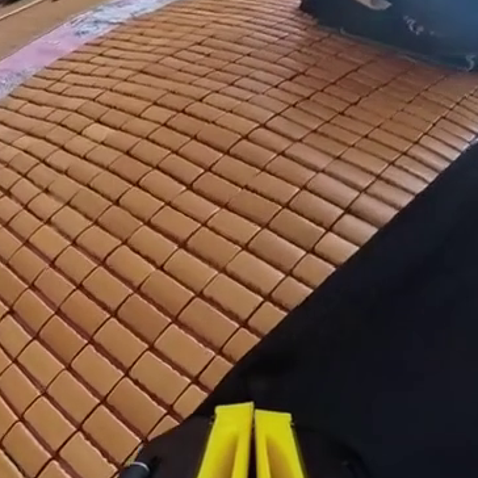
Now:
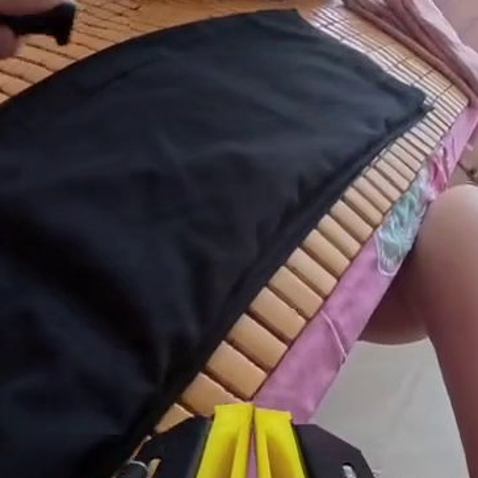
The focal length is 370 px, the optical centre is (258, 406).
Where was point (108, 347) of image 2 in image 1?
out of view
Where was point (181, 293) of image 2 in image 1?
out of view
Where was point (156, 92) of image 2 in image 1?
[468, 277]
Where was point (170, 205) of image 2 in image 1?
out of view
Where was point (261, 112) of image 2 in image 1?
out of view
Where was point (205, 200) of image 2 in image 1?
out of view
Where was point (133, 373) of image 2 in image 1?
out of view
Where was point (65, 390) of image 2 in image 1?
out of view
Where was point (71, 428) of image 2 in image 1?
out of view
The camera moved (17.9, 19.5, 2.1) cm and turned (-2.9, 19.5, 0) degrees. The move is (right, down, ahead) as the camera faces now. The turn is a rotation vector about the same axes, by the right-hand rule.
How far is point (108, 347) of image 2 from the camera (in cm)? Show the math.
Same point in image 1: out of view, so can't triangulate
Depth ≈ 22.7 cm
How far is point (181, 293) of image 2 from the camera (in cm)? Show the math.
Same point in image 1: out of view, so can't triangulate
Depth ≈ 24.6 cm
